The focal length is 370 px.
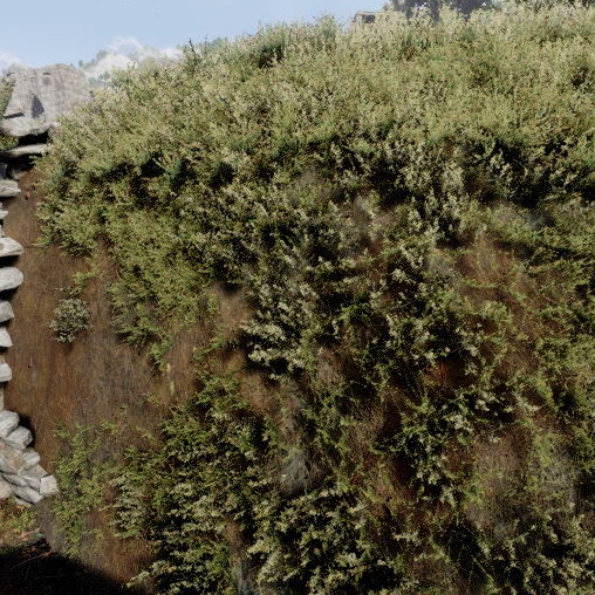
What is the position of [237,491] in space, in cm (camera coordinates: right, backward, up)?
(-28, -176, -91)

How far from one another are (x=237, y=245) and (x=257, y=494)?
1320 millimetres

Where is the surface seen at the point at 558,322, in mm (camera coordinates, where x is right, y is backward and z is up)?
(1144, -1637, -109)

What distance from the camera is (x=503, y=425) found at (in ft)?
5.22

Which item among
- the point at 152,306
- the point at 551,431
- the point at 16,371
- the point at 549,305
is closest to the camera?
the point at 551,431

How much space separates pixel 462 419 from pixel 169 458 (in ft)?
5.12

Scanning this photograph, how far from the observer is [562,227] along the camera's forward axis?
5.64 ft

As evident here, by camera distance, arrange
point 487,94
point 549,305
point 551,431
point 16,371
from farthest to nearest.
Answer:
point 16,371 > point 487,94 > point 549,305 > point 551,431

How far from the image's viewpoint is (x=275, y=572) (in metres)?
1.66

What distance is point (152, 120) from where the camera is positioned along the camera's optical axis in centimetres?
256

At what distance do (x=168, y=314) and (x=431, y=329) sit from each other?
1.57 metres

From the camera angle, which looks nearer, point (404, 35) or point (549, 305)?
point (549, 305)

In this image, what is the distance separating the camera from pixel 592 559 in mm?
1310

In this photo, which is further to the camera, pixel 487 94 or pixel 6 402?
pixel 6 402

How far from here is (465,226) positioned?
185cm

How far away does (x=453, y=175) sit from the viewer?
181 centimetres

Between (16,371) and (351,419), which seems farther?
(16,371)

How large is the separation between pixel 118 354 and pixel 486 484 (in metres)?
2.27

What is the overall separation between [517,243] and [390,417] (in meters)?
1.02

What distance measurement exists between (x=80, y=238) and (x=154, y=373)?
1237 mm

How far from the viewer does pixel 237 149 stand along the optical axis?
2239 millimetres

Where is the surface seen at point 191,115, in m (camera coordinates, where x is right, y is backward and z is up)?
(-0.69, -2.45, 1.19)

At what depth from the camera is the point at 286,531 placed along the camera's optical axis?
1.68 metres
